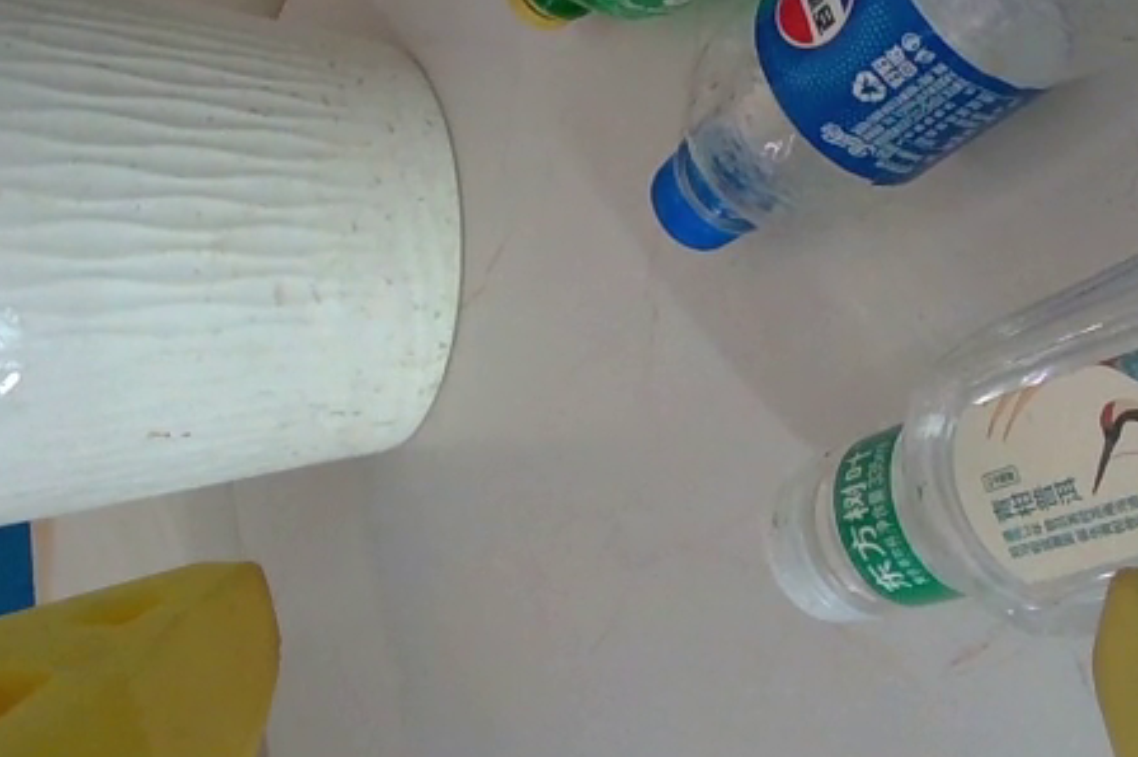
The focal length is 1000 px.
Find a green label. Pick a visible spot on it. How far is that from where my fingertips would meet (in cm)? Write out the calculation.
Where the fingertips would meet: at (687, 615), depth ~ 9.4 cm
Green label: at (877, 549), depth ~ 21.0 cm
Forward = object depth - fingertip depth = 21.0 - 9.4 = 11.6 cm
Right of the fingertips ~ 4.2 cm
Down from the fingertips ~ 2.8 cm
Straight-line distance = sqrt(forward**2 + right**2 + down**2) = sqrt(11.6**2 + 4.2**2 + 2.8**2) = 12.7 cm
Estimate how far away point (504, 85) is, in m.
0.432
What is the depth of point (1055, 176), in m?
0.230
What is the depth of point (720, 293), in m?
0.322
